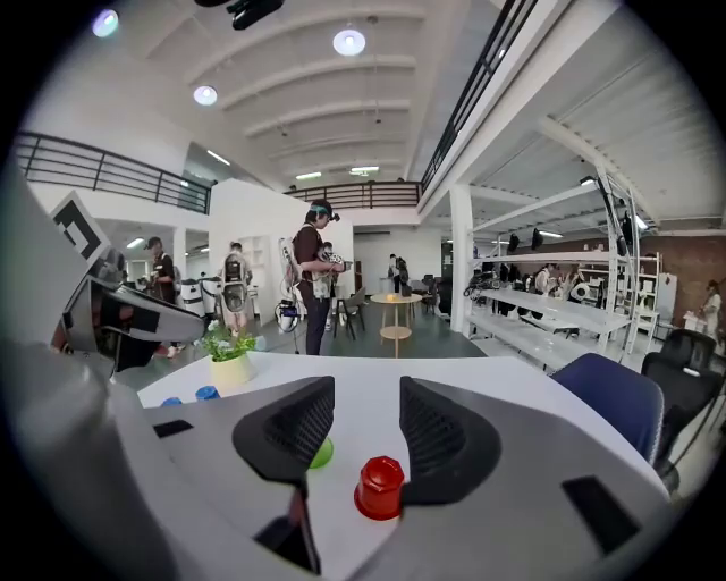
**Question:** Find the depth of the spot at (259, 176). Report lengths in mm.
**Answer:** The depth is 5407 millimeters.

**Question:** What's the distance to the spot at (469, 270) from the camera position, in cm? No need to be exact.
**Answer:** Maybe 245 centimeters.

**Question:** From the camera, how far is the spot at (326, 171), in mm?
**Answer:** 6750 millimeters.

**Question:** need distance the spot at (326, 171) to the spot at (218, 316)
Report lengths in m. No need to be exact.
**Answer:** Roughly 7.12 meters in a straight line.

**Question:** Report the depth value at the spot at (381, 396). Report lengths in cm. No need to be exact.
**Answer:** 38 centimeters, roughly.

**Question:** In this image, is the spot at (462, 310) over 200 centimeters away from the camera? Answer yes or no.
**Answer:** yes

